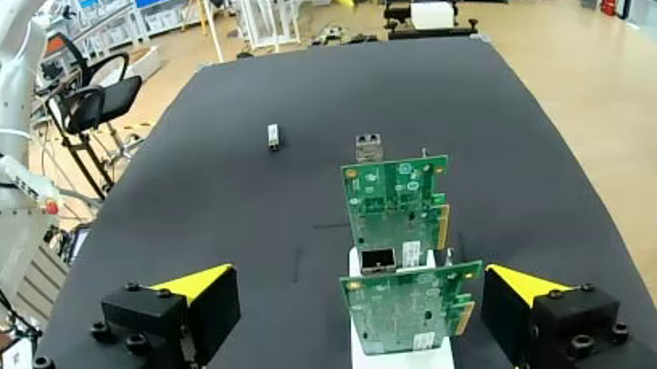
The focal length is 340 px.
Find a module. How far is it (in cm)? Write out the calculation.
Position in the image: (396, 210)
Edge pixels: (350, 219), (448, 209)
Span in pixels = √((448 − 350)² + (219 − 209)²) = 99 px
Real span ≈ 6.8 cm
Depth = focal length × real span / span in pixels = 340 × 6.8 / 99 = 23.4 cm
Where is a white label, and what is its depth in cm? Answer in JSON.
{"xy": [411, 250], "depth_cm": 25.7}
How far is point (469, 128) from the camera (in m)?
0.457
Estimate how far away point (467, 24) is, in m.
2.867
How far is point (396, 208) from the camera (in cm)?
22.5
